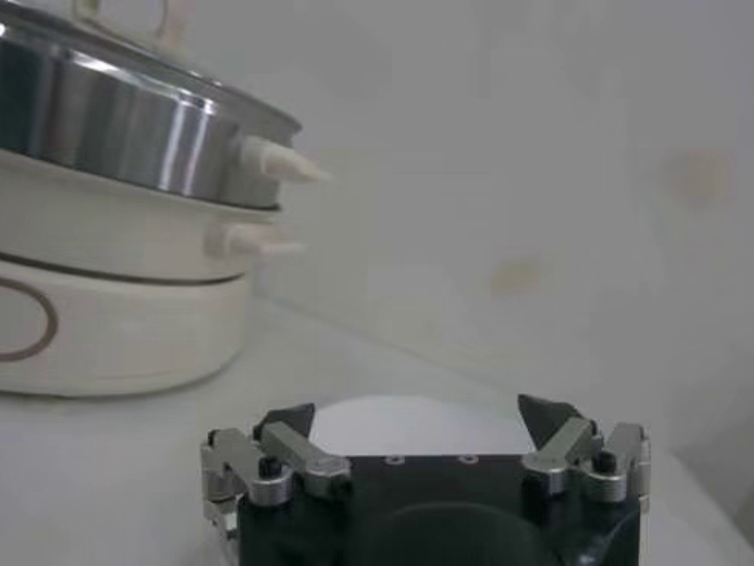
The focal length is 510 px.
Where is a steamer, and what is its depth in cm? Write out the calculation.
Position in the image: (70, 309)
Edges: (110, 31), (110, 396)
Apparent size = 396 − 31 = 365 px
True size ≈ 22.2 cm
Depth = focal length × true size / apparent size = 510 × 22.2 / 365 = 31.0 cm
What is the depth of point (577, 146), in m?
0.60
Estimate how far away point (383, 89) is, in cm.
63.9
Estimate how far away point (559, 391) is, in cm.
64.8
